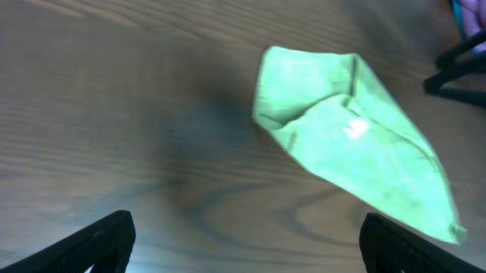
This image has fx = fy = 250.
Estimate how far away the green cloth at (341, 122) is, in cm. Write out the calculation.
True size: about 39.6 cm
Edge pixels: (268, 50), (462, 240)
Apparent size = sqrt((462 - 268)^2 + (240 - 50)^2) = 272 px
Distance from the camera = focal length * true size / apparent size = 250 * 39.6 / 272 = 36.4 cm
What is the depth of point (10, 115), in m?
0.23
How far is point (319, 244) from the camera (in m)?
0.29
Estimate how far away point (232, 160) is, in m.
0.28
